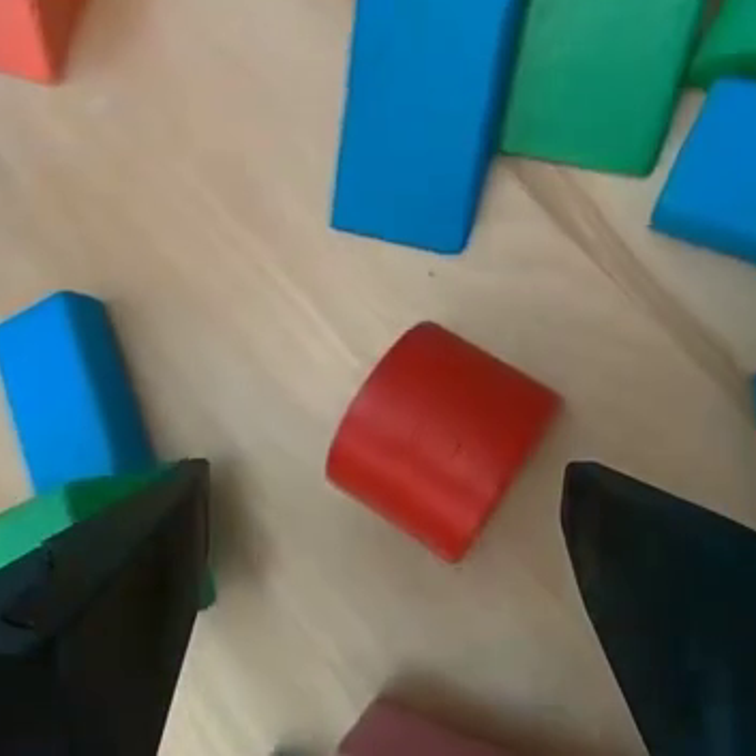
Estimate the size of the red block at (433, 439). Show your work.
Actual size ≈ 3.4 cm
Edge pixels: (385, 515), (487, 356)
Size in pixels = √((487 − 385)² + (515 − 356)²) = 189 px
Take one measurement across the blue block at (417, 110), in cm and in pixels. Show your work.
Actual size ≈ 3.0 cm
Edge pixels: (347, 102), (500, 121)
Size in pixels = √((500 − 347)² + (121 − 102)²) = 154 px
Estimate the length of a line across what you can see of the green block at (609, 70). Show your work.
Actual size ≈ 2.8 cm
Edge pixels: (520, 53), (677, 83)
Size in pixels = √((677 − 520)² + (83 − 53)²) = 160 px
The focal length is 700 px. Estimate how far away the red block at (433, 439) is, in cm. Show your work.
Depth = focal length × actual size ÷ size in pixels = 700 × 3.4 ÷ 189 = 12.6 cm
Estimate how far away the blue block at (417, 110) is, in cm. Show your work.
Depth = focal length × actual size ÷ size in pixels = 700 × 3.0 ÷ 154 = 13.6 cm
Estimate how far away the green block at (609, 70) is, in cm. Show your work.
Depth = focal length × actual size ÷ size in pixels = 700 × 2.8 ÷ 160 = 12.2 cm
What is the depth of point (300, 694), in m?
0.146
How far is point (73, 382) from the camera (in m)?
0.153
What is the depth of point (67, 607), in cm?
6.2
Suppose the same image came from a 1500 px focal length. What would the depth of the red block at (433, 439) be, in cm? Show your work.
Depth = focal length × actual size ÷ size in pixels = 1500 × 3.4 ÷ 189 = 27.0 cm
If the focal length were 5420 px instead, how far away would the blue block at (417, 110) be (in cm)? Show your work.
Depth = focal length × actual size ÷ size in pixels = 5420 × 3.0 ÷ 154 = 105.6 cm
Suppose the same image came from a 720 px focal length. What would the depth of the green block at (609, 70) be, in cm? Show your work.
Depth = focal length × actual size ÷ size in pixels = 720 × 2.8 ÷ 160 = 12.6 cm
